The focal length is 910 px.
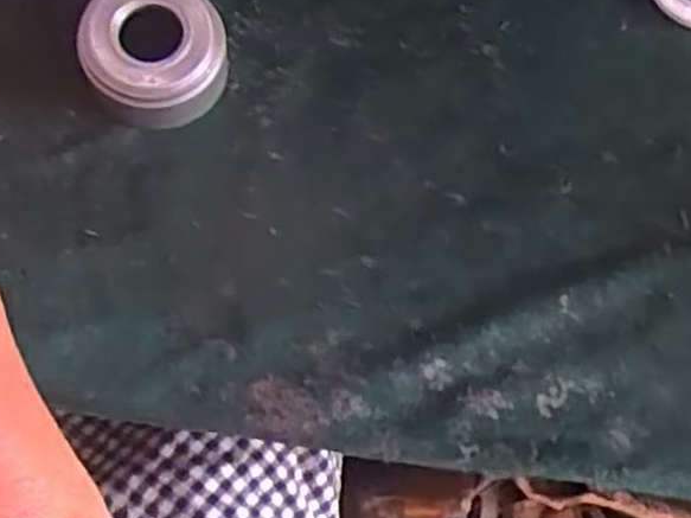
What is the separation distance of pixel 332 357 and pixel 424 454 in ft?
0.201

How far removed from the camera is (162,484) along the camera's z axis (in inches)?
20.06

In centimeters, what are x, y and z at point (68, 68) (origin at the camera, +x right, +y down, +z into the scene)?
(-13.5, -9.3, 44.6)

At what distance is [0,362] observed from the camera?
1.092ft

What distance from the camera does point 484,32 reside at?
47.7 centimetres

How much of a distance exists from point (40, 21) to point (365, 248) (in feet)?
0.651

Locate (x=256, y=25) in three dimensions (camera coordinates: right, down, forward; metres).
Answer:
(-0.045, -0.119, 0.466)

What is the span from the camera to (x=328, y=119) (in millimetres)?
455

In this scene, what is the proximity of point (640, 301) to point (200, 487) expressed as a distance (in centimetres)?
25.7

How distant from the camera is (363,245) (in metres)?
0.442

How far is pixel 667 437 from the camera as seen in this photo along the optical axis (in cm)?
42.6

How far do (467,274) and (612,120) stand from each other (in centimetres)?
11.7

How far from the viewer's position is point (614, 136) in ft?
1.549

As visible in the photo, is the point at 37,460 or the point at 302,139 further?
the point at 302,139

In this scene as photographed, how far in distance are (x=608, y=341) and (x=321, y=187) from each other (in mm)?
157

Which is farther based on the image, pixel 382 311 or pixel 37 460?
pixel 382 311

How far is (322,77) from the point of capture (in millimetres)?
461

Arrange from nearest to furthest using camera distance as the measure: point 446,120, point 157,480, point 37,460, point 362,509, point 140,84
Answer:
point 37,460, point 140,84, point 446,120, point 157,480, point 362,509

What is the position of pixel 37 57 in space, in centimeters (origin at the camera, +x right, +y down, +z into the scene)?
(-15.2, -9.9, 45.1)

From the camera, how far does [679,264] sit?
0.452m

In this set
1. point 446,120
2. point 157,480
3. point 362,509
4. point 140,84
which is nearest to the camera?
point 140,84

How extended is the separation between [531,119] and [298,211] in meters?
0.131
